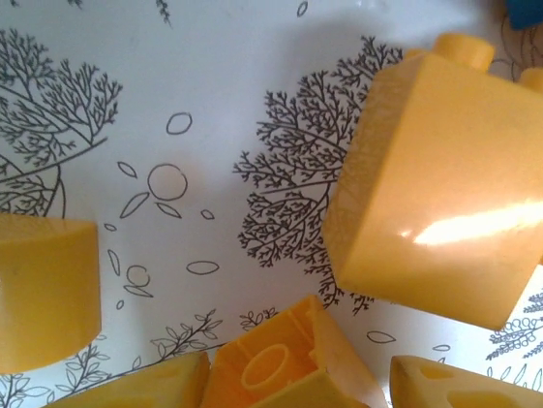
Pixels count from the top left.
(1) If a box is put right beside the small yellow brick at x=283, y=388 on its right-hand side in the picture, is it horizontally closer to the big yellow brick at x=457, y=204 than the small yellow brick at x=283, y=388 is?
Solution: yes
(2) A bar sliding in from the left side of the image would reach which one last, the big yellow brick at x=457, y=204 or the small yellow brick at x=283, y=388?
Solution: the big yellow brick
